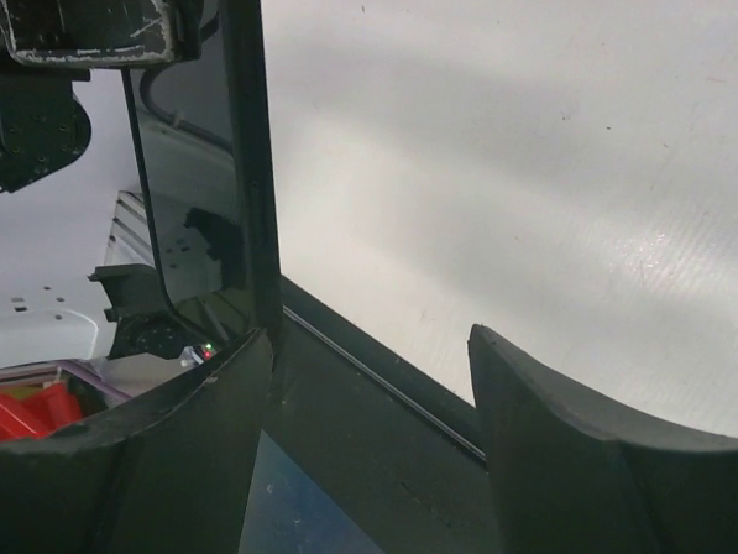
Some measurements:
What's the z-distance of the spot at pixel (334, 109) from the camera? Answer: I'd say 0.47 metres.
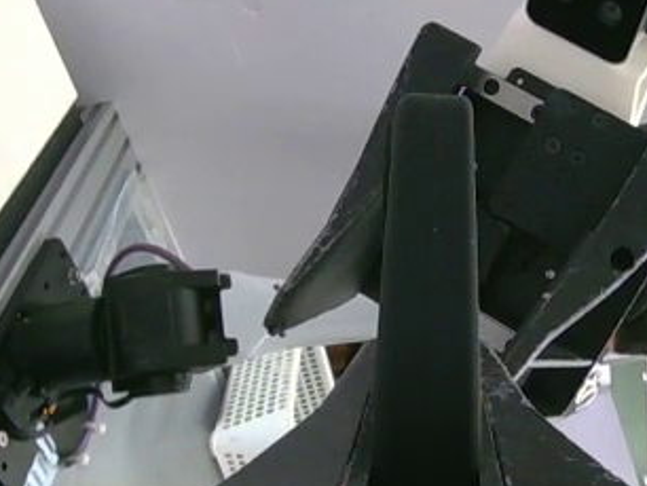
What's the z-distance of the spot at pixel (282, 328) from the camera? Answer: I'd say 0.25 metres.
